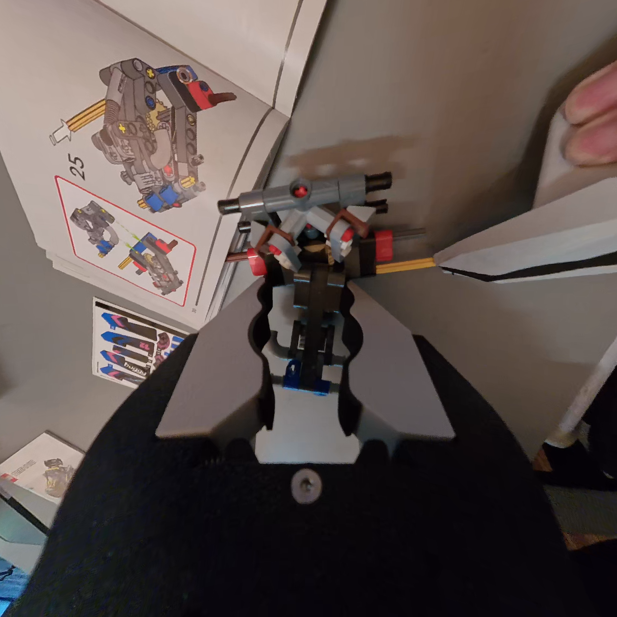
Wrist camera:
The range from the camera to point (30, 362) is 20.9 centimeters.
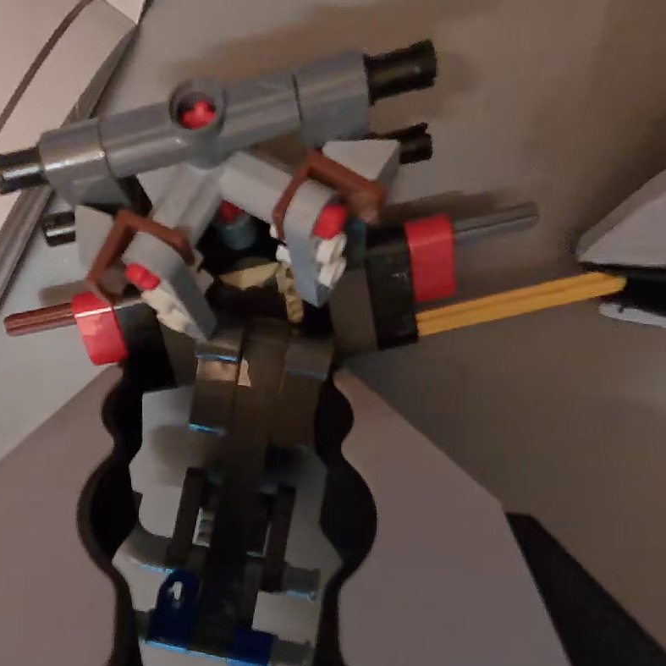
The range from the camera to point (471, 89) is 14.0 centimeters.
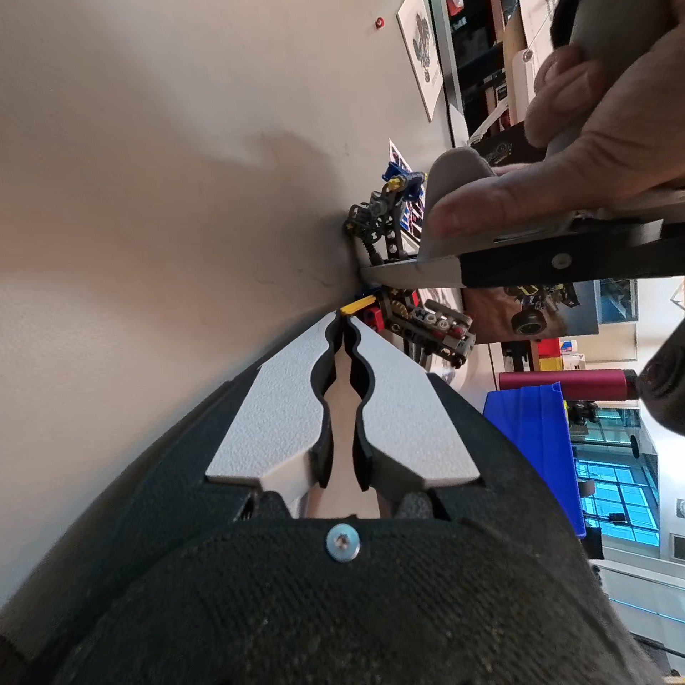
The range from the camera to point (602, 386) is 53.2 centimeters.
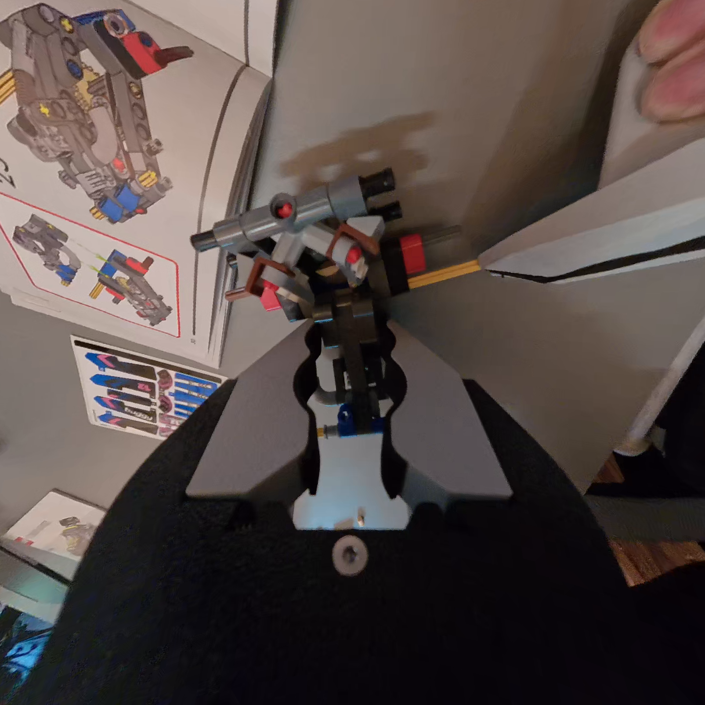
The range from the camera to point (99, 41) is 8.4 centimeters.
